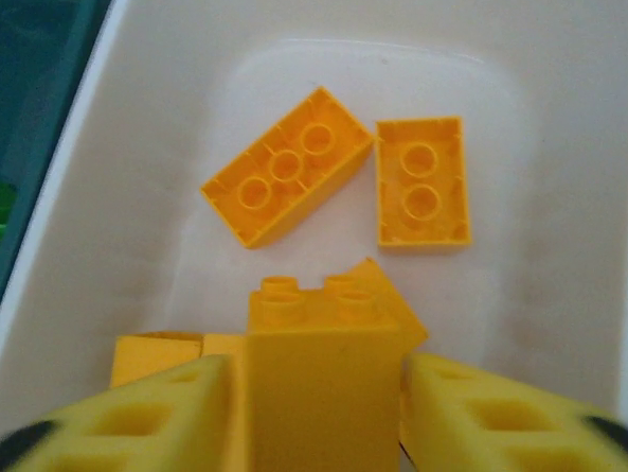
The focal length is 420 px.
Q: If the camera had to face away from the white bin near <528, 37>, which way would it rotate, left or right? Return JSON.
A: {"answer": "left"}
Q: Which vertical line of a 3x3 composition grid lies farther from the white bin near <528, 37>: left or right? Return JSON.
A: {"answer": "left"}
